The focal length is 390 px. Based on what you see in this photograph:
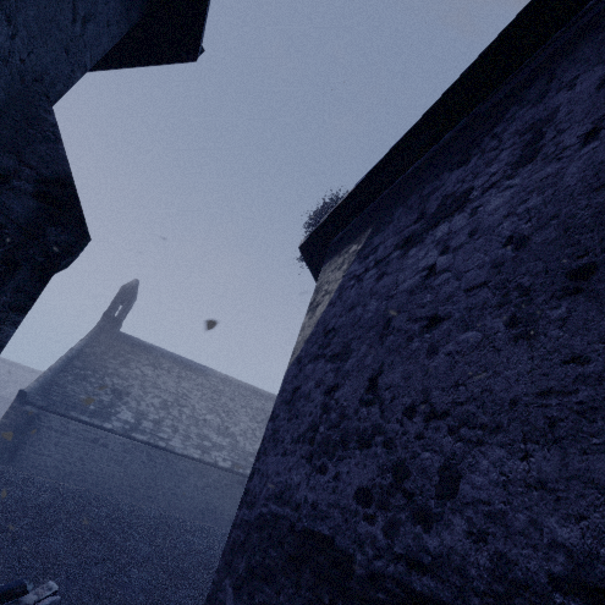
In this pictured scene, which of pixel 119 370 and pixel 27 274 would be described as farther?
pixel 119 370

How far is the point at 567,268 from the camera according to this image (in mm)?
2472

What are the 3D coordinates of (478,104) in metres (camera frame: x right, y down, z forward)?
(2.23, -2.50, 4.60)

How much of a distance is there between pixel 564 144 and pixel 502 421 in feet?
7.36

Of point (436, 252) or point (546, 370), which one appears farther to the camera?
point (436, 252)

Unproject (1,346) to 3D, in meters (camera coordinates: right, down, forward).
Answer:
(-2.31, 0.32, 3.25)

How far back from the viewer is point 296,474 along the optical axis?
15.8ft

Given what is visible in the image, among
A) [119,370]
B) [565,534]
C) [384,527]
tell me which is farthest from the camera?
[119,370]

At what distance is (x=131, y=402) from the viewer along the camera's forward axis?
24.8m

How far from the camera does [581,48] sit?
10.6 ft

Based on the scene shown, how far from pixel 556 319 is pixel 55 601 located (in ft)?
24.1

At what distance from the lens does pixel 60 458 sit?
70.5 ft

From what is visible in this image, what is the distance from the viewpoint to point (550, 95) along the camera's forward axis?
3.34 m

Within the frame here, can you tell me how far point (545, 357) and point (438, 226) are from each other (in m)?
2.21

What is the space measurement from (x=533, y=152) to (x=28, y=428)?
25.0 meters

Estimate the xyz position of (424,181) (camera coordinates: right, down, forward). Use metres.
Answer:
(1.69, -1.66, 5.12)

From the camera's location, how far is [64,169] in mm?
3622

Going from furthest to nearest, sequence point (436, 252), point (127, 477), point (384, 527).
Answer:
point (127, 477) → point (436, 252) → point (384, 527)

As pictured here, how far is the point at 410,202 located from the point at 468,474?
3727 mm

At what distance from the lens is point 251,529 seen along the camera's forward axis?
17.5 ft

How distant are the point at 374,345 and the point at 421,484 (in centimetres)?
173

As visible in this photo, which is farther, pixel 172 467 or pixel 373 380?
pixel 172 467

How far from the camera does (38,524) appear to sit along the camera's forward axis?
34.8ft
